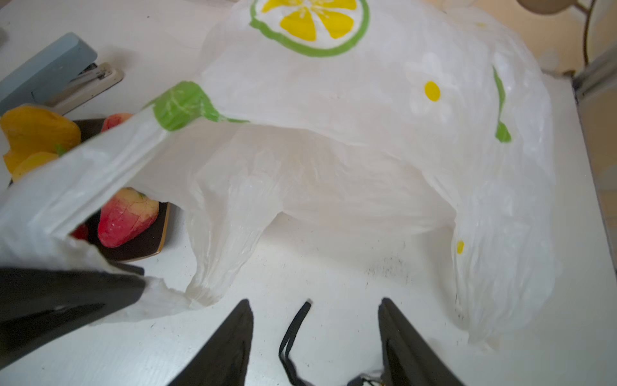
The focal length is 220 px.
which is nearer, the surface at <392, 336> or the surface at <259, 259>
Answer in a sentence. Answer: The surface at <392, 336> sits closer.
which is nearer, the surface at <219, 316> or the surface at <403, 360>
Answer in a sentence. Answer: The surface at <403, 360> sits closer.
which is nearer, the surface at <464, 273> or the surface at <388, 346>
Answer in a sentence. Answer: The surface at <388, 346> sits closer.
Quick one: depth of the surface at <318, 231>? Tell me briefly. Answer: Roughly 28.7 cm from the viewpoint.
I need the actual distance from the surface at <464, 273> to the surface at <388, 346>, not the on-screen one. Tell me briefly. Answer: 15.1 cm
Quick check: how far is the surface at <318, 231> from the surface at <403, 360>? Answer in a sentence. Answer: The distance is about 21.8 cm.
